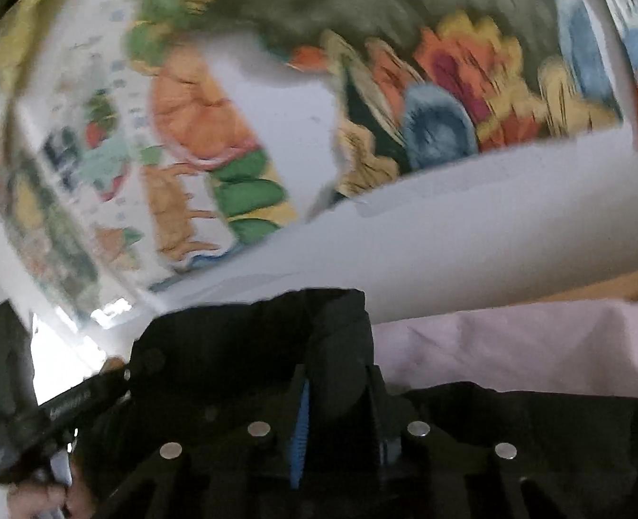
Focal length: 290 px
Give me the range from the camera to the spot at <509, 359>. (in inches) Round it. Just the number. 5
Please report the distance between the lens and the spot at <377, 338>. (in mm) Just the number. 194
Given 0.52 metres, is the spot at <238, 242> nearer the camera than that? Yes
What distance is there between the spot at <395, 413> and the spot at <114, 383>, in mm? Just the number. 198
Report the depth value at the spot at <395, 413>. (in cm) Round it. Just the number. 8
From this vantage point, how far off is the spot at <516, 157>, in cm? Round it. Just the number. 15
